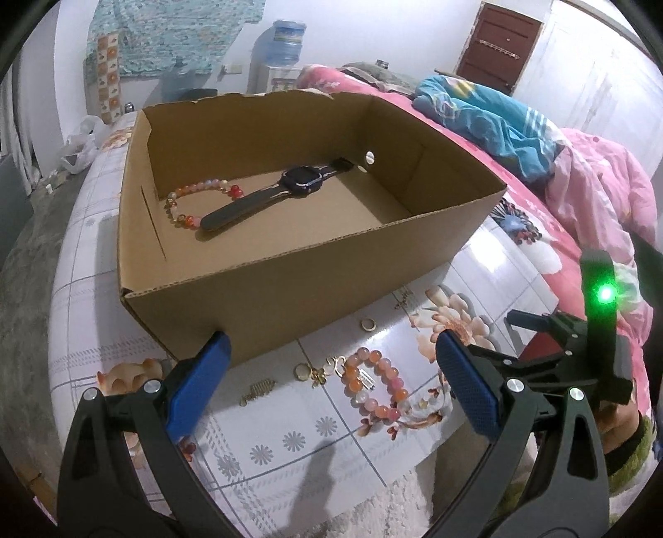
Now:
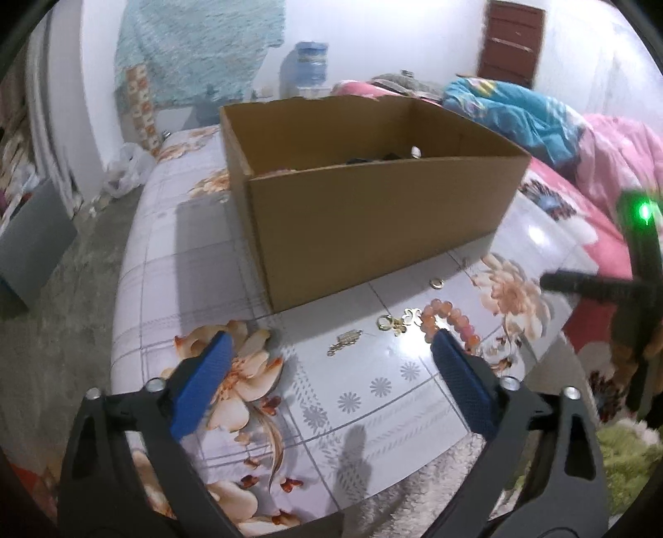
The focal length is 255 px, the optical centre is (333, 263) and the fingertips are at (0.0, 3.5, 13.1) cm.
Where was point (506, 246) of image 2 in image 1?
[457, 275]
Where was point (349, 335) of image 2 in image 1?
[262, 384]
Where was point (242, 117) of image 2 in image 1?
[165, 119]
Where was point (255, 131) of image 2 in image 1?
[180, 134]
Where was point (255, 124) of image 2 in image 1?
[181, 126]
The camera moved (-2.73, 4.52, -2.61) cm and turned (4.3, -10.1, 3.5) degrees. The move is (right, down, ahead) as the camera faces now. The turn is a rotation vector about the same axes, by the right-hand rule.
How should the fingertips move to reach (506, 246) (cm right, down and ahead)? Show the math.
Same point in image 1: (457, 275)
Lens distortion: too large to triangulate
Depth ≈ 26.7 cm
Right of the camera ≈ 21.7 cm
Down from the camera ≈ -2.2 cm
From the fingertips = (right, down, depth) - fingertips = (21.7, -2.2, 26.7) - (0.0, 3.5, 13.1) = (21.7, -5.7, 13.6) cm
Between the fingers? no
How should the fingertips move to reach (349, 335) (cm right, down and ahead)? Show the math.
Same point in image 1: (262, 384)
Lens distortion: too large to triangulate
Depth ≈ 18.3 cm
Right of the camera = (x - centre x) · depth / focal length = (349 - 333) · 18.3 / 255 = 1.1 cm
Down from the camera = (y - centre y) · depth / focal length = (335 - 263) · 18.3 / 255 = 5.2 cm
From the fingertips = (right, down, depth) - fingertips = (1.1, 5.2, 18.3) - (0.0, 3.5, 13.1) = (1.1, 1.7, 5.2) cm
Between the fingers? no
